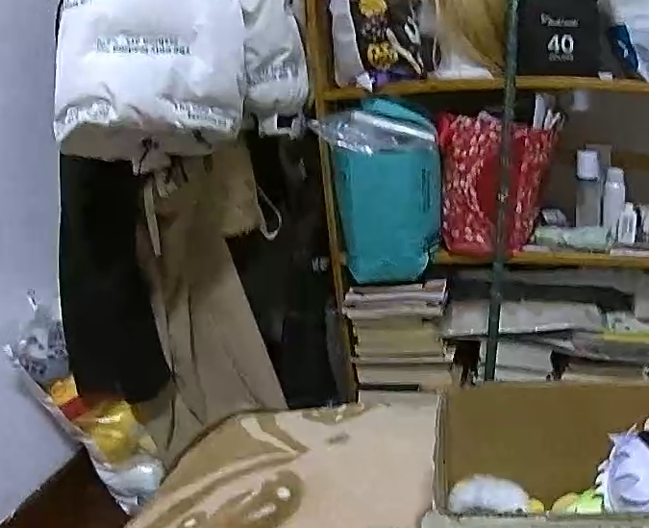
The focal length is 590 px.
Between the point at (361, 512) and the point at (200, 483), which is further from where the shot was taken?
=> the point at (200, 483)
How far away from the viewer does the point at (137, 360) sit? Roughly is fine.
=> 1082 millimetres
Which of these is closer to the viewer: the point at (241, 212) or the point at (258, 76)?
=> the point at (258, 76)
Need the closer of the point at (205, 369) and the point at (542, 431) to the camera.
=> the point at (542, 431)
